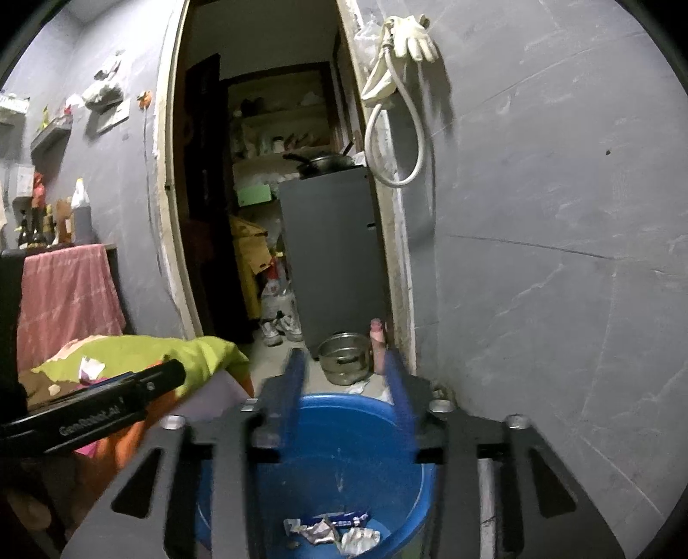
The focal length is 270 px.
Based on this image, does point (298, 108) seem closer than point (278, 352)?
No

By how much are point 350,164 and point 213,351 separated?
1.218 metres

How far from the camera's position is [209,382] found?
0.273 meters

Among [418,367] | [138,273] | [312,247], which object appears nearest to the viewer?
[138,273]

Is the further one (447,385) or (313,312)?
(313,312)

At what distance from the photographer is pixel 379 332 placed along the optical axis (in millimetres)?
1018

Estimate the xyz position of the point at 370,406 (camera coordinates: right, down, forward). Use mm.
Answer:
(36, 153, 310)

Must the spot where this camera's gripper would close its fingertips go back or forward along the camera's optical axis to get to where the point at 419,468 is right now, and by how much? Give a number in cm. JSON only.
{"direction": "forward", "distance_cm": 8.3}

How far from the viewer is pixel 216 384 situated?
0.290m

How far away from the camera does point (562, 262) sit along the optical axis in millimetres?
303

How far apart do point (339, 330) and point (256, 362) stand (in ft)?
1.602

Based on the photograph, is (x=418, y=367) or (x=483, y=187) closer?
(x=483, y=187)

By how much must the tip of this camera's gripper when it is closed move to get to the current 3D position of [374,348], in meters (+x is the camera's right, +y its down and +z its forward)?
(0.132, 0.209, 0.900)

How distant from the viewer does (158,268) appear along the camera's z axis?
0.699m

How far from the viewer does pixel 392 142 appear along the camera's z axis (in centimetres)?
69.8

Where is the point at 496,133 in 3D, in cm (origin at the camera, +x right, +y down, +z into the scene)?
(29.6, -29.1, 37.7)

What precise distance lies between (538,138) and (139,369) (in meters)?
0.640

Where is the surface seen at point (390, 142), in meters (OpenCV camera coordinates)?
(0.147, -0.430, 0.699)

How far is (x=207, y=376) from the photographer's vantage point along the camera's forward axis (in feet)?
0.879

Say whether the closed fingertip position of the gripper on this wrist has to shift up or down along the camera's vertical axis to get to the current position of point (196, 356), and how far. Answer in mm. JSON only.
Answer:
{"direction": "down", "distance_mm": 48}

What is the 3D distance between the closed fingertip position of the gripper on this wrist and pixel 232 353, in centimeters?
27.1

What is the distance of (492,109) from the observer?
358 millimetres

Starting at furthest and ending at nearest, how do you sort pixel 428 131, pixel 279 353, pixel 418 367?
pixel 279 353 → pixel 418 367 → pixel 428 131

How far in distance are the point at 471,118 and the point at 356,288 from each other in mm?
849

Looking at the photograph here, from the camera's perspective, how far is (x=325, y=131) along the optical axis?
1.797m

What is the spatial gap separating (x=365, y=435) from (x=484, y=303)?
1.377 ft

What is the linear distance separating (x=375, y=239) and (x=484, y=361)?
72.2 centimetres
